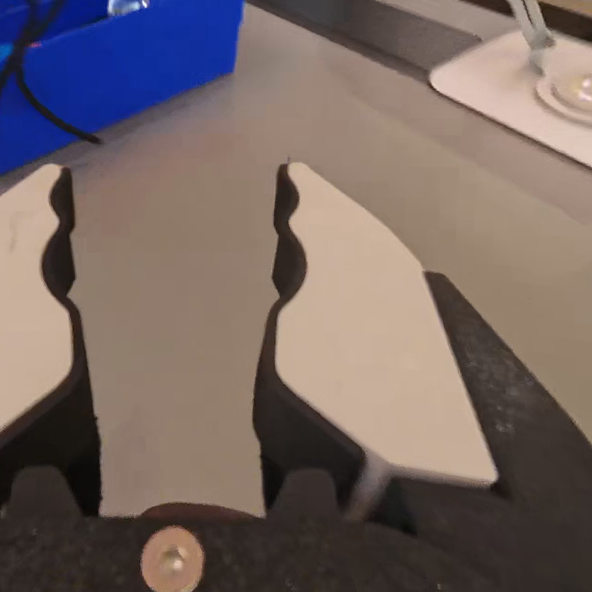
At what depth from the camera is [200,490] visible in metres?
0.267

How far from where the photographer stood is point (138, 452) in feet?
0.891

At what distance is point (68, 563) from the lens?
0.050m

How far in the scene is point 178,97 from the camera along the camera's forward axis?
461mm

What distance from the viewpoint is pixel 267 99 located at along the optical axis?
46.9 cm

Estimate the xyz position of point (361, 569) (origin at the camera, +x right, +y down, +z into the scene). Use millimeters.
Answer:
(5, 25, 57)

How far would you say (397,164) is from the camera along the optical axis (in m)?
0.427

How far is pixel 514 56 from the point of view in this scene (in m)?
0.534

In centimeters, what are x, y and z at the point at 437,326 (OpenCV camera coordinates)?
(2.0, 0.3, 8.9)

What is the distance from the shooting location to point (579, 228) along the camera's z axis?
0.402 meters
